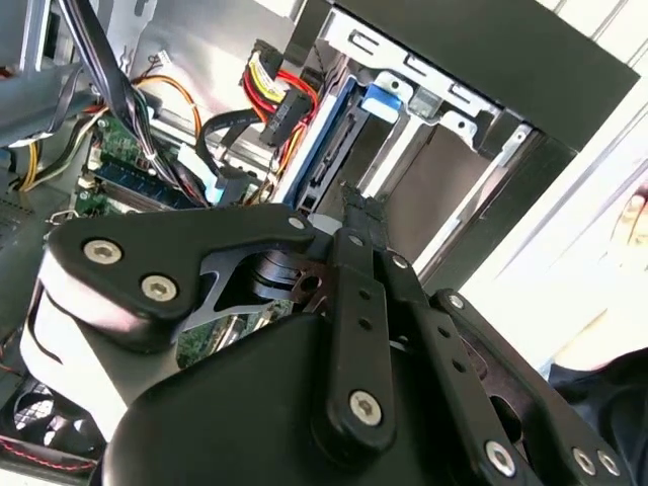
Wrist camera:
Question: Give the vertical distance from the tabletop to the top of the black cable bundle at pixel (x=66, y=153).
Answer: 0.024 m.

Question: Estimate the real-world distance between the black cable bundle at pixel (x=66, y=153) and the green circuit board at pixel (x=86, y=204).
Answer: 0.047 m.

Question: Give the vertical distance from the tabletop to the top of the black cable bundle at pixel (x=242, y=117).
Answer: 0.180 m.

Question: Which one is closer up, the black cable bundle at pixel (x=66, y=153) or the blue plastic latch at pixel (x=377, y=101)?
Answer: The blue plastic latch.

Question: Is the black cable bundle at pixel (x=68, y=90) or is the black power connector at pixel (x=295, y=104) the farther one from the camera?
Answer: The black cable bundle.

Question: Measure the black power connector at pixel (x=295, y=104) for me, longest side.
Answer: 0.024 m.

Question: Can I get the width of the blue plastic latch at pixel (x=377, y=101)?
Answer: 0.016 m.

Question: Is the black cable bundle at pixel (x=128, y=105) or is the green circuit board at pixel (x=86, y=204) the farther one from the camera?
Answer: The green circuit board.

